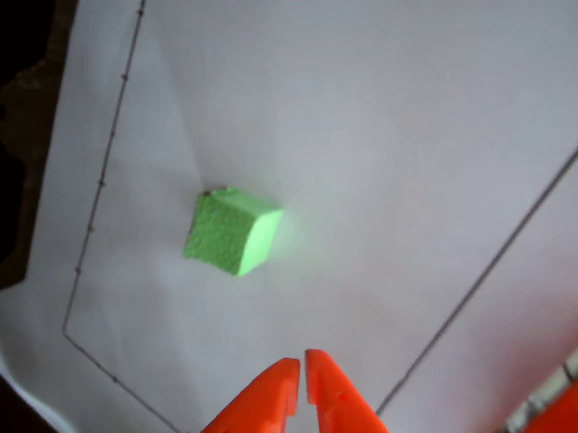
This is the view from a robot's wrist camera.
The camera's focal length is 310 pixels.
> Let me know the depth of the block at (232,231). Measure in centimetres.
14.2 cm
> How much distance separates the camera from the spot at (299,33) (centimetres)?
15.4 cm
> How far away from the viewer does the spot at (260,176) sit (centimetres)?
17.1 cm
> Is the spot at (181,401) nearer to the camera than the spot at (431,220), or the other way round?
the spot at (431,220)
> Please tell me the depth of the spot at (449,147) as seen from the camera. Measure in centimetres.
13.4 cm
> camera to the spot at (224,101) distance pls
Measure in centimetres.
17.2 cm
> Now find how far the block at (232,231) is from the spot at (431,220). Measure in centimetres.
8.9 cm
